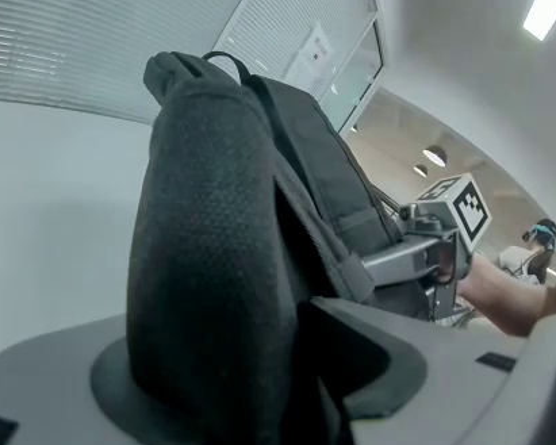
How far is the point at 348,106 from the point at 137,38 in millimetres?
2270

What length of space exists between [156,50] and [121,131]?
14.02 inches

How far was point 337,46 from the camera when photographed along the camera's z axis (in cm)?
122.5

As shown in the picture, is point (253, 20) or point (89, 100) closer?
point (89, 100)

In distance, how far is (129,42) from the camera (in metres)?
0.456

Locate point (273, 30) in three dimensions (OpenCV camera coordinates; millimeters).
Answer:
(2, -1018, 819)

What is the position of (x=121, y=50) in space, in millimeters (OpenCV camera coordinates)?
(-557, -614, 457)

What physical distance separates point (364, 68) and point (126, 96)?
7.690ft

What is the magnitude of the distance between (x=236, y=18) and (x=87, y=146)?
83.4 cm

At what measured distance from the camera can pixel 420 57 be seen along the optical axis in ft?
6.064

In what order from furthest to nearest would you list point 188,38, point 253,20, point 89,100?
point 253,20 > point 188,38 > point 89,100

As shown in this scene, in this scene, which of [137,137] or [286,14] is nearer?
[137,137]

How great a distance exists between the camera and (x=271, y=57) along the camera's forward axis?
0.945 m

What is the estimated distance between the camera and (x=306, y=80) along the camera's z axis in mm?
1291

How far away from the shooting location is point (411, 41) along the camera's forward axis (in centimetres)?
183.8

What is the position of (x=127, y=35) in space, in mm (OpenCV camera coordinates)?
(-524, -659, 434)

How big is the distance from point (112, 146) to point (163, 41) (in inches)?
18.47

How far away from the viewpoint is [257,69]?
0.950 metres

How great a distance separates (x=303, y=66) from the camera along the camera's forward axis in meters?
1.167

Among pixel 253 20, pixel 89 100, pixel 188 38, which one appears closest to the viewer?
pixel 89 100

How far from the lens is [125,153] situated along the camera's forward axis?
21.80 inches

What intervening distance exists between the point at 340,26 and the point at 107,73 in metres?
1.535
